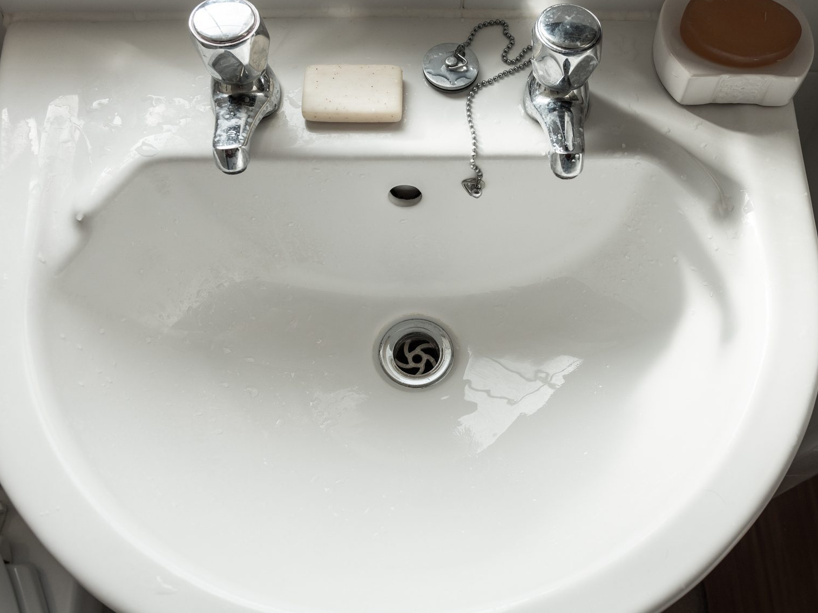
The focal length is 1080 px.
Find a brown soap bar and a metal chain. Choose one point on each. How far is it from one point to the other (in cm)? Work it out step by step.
Brown soap bar: pixel (739, 28), depth ≈ 73.6 cm
Metal chain: pixel (487, 82), depth ≈ 76.7 cm
Gap across the image ≈ 17.2 cm
Depth gap = 76.7 - 73.6 = 3.1 cm
Total distance = √(gap across the image² + depth gap²) = √(17.2² + 3.1²) = 17.5 cm
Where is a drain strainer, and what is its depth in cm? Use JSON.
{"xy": [416, 353], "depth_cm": 83.2}
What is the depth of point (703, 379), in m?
0.715
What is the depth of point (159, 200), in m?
0.765
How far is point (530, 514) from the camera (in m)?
0.713
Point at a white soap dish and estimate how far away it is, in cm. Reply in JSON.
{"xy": [723, 78], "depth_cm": 73.5}
